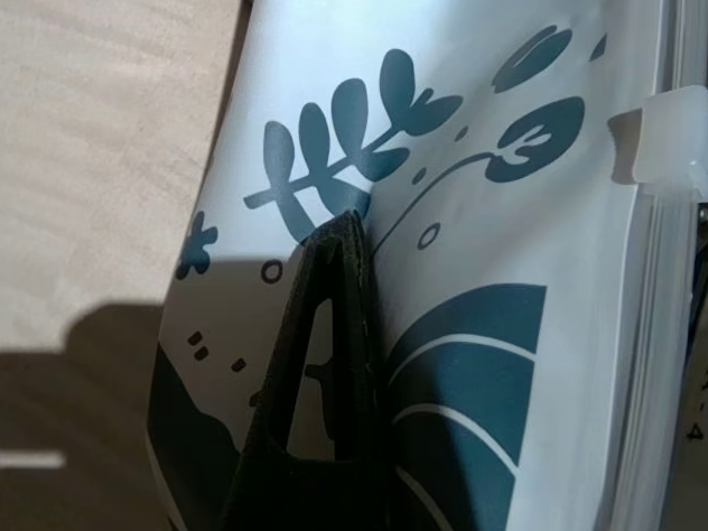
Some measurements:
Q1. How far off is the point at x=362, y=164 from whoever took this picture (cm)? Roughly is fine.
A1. 16 centimetres

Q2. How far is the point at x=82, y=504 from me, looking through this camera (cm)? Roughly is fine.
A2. 18 centimetres

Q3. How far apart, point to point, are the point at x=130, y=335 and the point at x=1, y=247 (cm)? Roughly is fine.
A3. 4 centimetres

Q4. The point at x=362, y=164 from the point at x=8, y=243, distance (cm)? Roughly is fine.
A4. 9 centimetres

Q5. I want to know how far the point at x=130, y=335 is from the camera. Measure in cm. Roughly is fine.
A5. 19 centimetres

